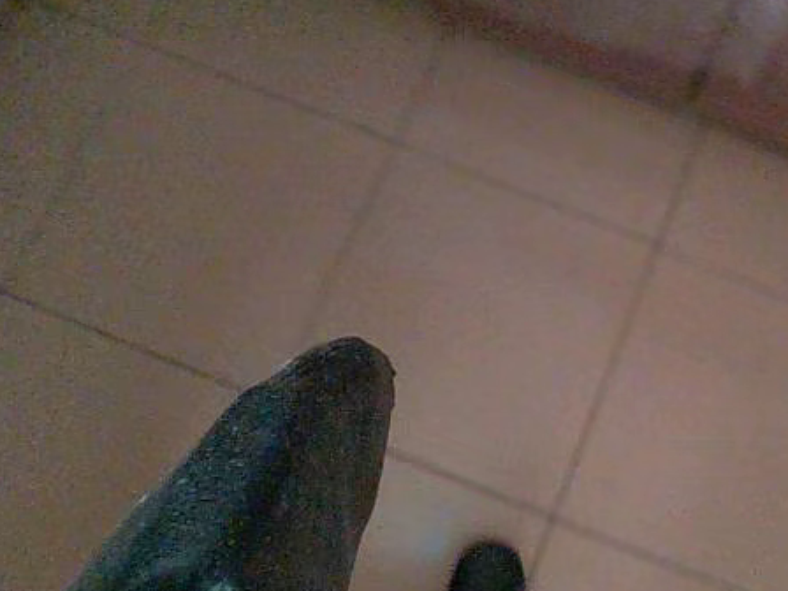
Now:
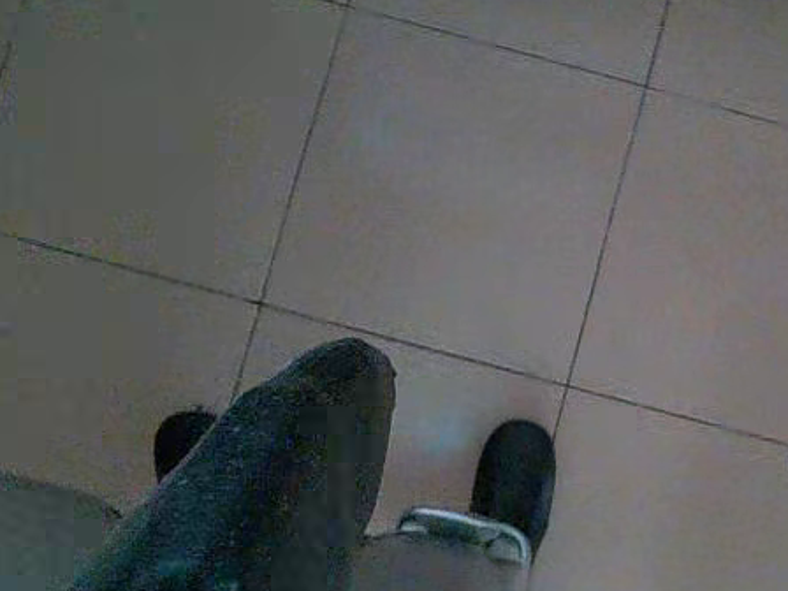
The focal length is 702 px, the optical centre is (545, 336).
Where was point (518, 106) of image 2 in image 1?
[537, 248]
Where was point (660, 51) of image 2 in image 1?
[673, 214]
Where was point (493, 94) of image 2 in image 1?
[516, 234]
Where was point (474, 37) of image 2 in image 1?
[505, 182]
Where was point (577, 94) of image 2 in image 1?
[593, 243]
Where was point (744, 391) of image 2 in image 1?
[722, 543]
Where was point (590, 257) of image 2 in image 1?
[587, 395]
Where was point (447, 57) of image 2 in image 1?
[478, 196]
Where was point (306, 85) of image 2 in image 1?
[346, 205]
